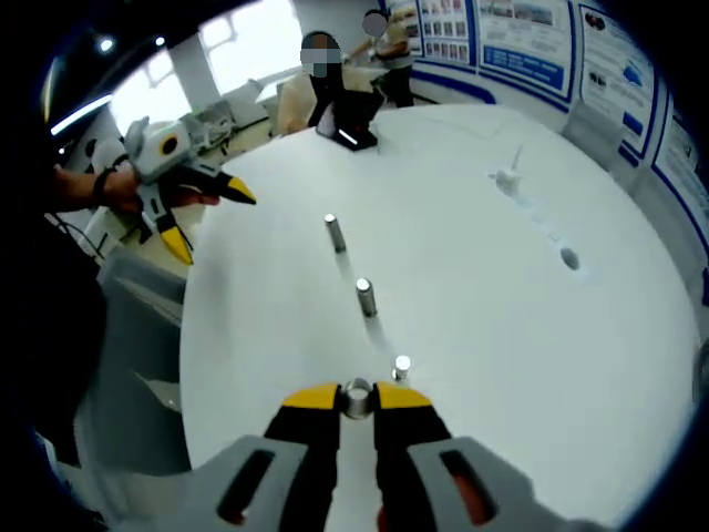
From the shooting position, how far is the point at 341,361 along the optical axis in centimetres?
22.5

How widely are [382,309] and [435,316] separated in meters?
0.059

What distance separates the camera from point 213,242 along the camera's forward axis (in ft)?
1.211

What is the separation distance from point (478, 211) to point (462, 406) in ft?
0.898

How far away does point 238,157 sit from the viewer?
59.2 cm

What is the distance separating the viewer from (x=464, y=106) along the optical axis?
62.0cm

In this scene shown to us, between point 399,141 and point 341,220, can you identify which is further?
point 399,141

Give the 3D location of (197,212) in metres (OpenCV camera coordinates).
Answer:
(-1.638, -0.640, 1.905)

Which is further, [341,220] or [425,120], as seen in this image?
[425,120]

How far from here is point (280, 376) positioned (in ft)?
0.733

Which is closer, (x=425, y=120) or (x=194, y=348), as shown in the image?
(x=194, y=348)

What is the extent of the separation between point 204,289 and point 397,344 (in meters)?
0.296

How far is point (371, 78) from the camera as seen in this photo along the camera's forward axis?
139.7cm

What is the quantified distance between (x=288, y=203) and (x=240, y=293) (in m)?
0.185

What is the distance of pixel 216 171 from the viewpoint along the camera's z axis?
24.1cm

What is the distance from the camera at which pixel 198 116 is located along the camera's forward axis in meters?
2.690

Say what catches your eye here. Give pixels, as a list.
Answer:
- small spring [357, 397]

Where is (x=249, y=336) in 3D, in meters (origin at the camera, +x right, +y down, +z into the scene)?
(-0.132, 0.075, 0.255)
